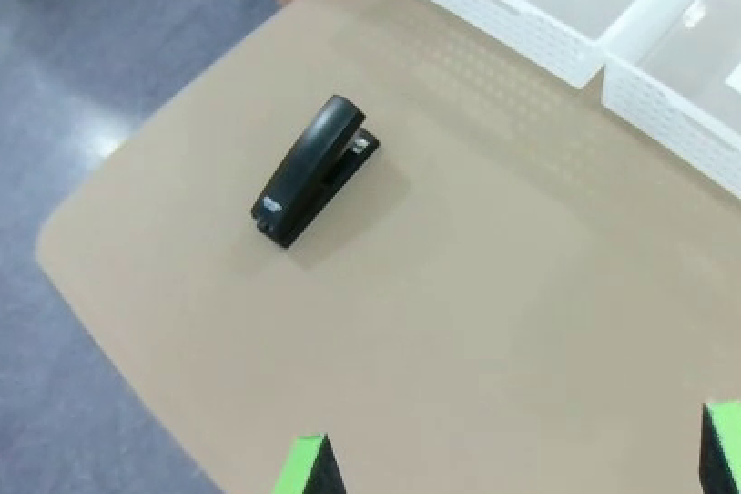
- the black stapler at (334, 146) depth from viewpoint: 19.2 inches
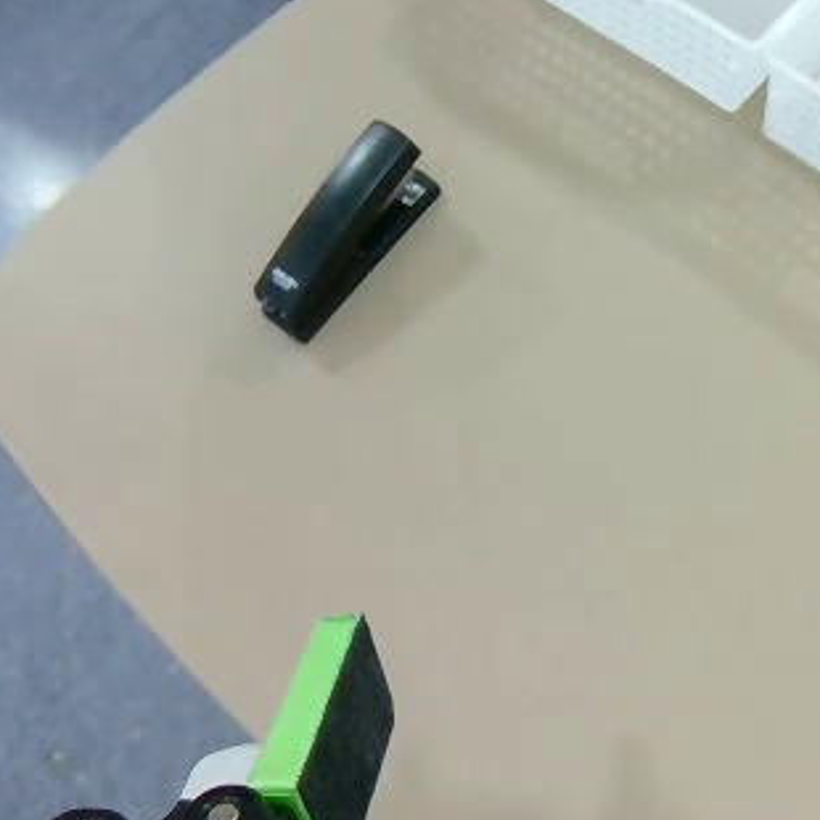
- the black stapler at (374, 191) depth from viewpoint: 19.1 inches
